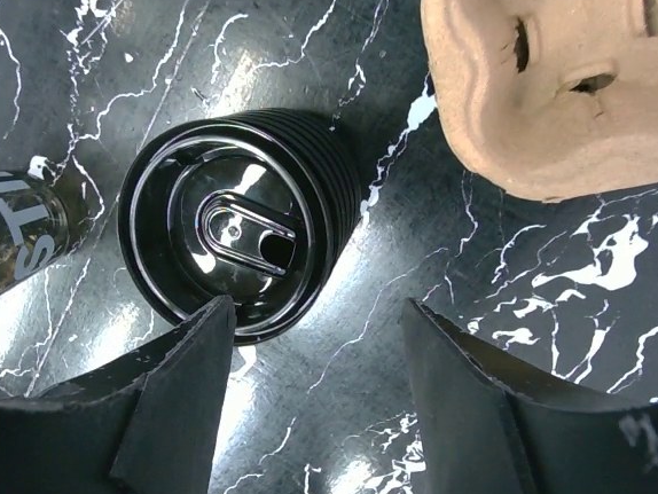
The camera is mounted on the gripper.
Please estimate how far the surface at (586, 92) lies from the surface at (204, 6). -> approx 190 millimeters
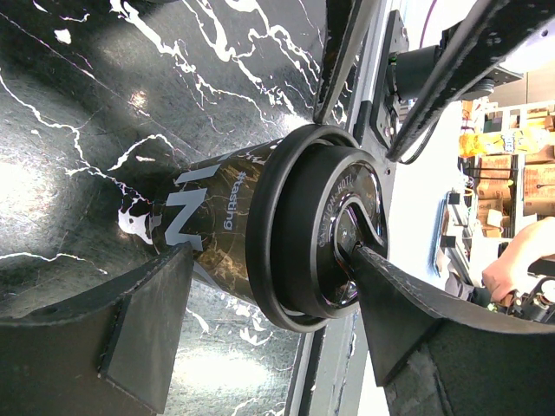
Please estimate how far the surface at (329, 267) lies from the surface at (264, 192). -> approx 39 millimeters
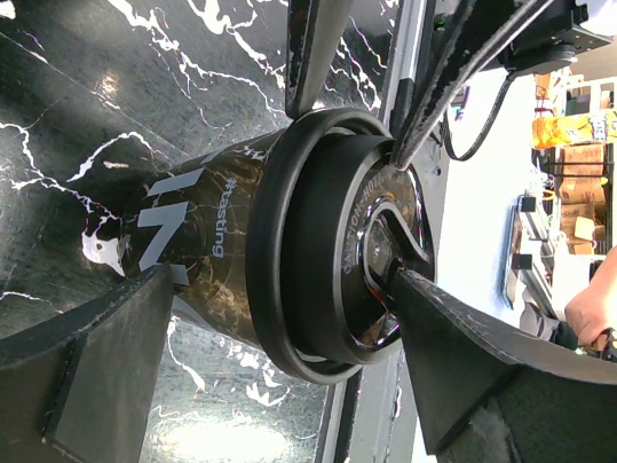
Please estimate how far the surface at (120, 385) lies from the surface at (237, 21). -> approx 206 millimeters
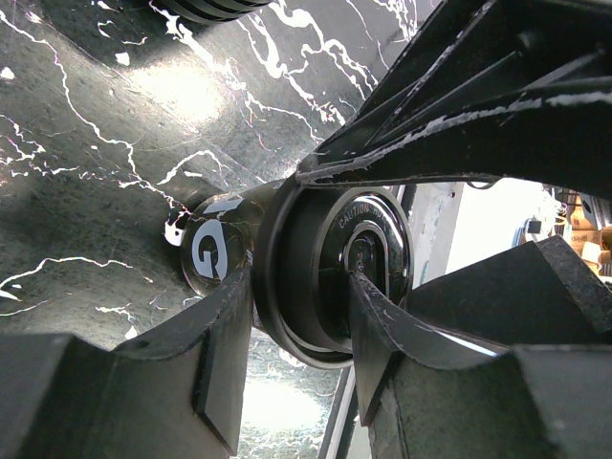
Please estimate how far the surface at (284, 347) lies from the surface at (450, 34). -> approx 119 millimeters
